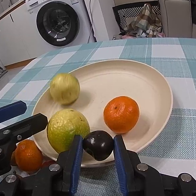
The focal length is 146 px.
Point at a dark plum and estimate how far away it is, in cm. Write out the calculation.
Location: (98, 145)
Edges: (87, 134), (110, 153)
Span in the image = √((110 - 87)² + (153 - 134)²) = 30 px
True span ≈ 2.5 cm
Depth = focal length × true span / span in the image = 146 × 2.5 / 30 = 12.2 cm
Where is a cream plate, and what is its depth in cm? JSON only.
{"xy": [133, 73], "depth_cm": 23.3}
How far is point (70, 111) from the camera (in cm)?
15.1
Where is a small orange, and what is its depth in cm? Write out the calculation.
Location: (121, 114)
Edges: (108, 127), (134, 100)
Span in the image = √((134 - 108)² + (127 - 100)²) = 37 px
True span ≈ 4.0 cm
Depth = focal length × true span / span in the image = 146 × 4.0 / 37 = 15.8 cm
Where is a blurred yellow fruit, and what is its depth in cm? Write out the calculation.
Location: (65, 88)
Edges: (64, 73), (64, 105)
Span in the image = 105 - 73 = 32 px
True span ≈ 4.9 cm
Depth = focal length × true span / span in the image = 146 × 4.9 / 32 = 22.4 cm
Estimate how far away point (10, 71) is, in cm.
199.4
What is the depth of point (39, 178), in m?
0.068
